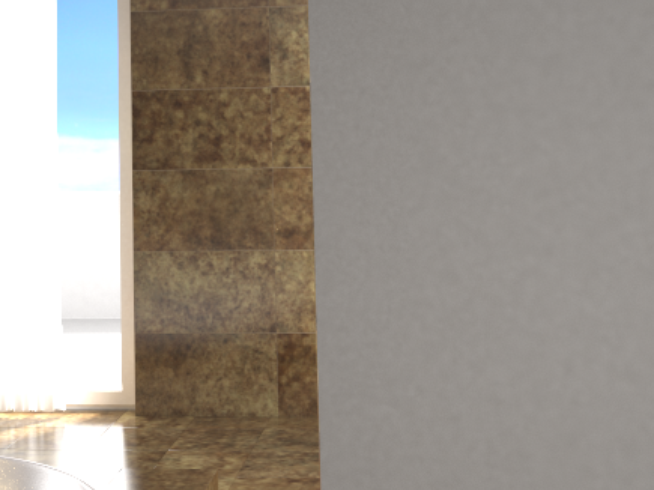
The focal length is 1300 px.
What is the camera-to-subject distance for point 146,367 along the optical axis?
5975 millimetres

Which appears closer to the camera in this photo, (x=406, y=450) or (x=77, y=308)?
(x=406, y=450)

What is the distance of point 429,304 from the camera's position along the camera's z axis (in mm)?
1946

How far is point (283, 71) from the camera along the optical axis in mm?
5751

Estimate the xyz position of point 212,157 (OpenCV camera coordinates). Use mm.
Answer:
(-509, -390, 5832)

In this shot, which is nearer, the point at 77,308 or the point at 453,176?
the point at 453,176

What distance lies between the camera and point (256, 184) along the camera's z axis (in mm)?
5825

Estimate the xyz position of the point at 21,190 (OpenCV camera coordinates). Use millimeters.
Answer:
(-1378, -247, 5927)

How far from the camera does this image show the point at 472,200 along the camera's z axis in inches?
75.6

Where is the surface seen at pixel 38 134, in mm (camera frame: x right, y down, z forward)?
(-1301, -492, 5868)

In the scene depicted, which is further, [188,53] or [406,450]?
[188,53]

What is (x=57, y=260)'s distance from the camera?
596 centimetres

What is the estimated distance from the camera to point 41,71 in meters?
5.85

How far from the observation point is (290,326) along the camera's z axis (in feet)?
19.3

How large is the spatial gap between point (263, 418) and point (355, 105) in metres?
4.12

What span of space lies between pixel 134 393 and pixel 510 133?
442cm

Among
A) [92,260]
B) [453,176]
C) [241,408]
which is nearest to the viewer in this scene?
[453,176]

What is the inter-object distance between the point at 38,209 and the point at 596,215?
4.34 metres

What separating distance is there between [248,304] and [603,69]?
411 centimetres

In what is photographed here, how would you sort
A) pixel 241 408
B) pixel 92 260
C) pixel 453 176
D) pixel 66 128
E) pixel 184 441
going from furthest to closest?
pixel 66 128
pixel 92 260
pixel 241 408
pixel 184 441
pixel 453 176

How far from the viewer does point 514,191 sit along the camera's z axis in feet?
6.28

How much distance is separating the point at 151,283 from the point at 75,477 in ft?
5.43

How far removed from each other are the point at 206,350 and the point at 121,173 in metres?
0.88
